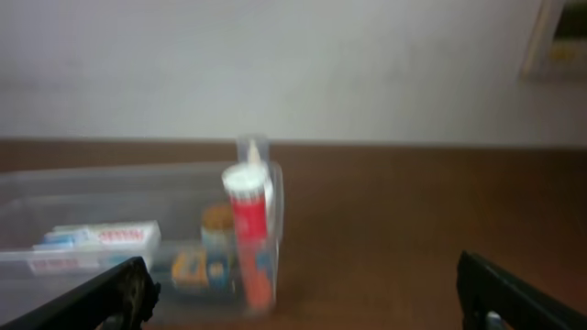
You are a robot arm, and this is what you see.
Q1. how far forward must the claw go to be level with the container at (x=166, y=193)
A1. 22.6 cm.

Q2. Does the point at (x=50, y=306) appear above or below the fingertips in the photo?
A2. Below.

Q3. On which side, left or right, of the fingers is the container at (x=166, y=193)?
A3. Left.

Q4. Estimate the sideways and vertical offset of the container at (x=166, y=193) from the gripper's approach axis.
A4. 14.6 cm left and 10.4 cm down.

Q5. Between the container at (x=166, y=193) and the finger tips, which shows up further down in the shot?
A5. The finger tips.

